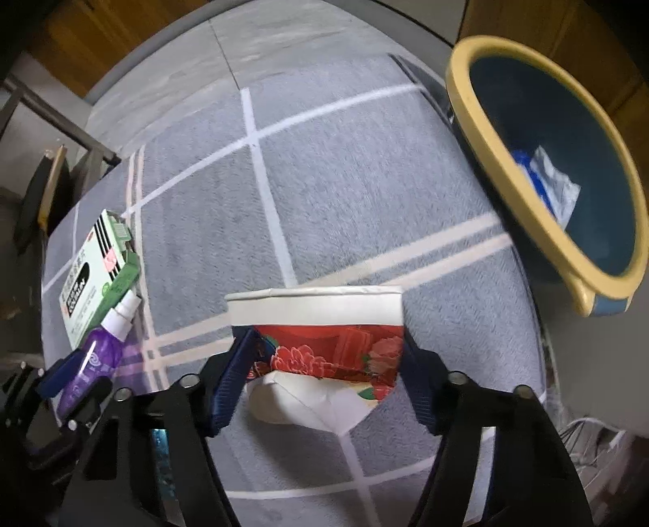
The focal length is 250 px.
[INFO] crushed red-and-white paper cup visible: Yes
[INFO] yellow-rimmed blue bin (x, y): (507, 178)
[INFO] the spot at pixel (165, 307) depth (from camera): 5.8 inches
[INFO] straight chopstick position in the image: Straight chopstick not visible
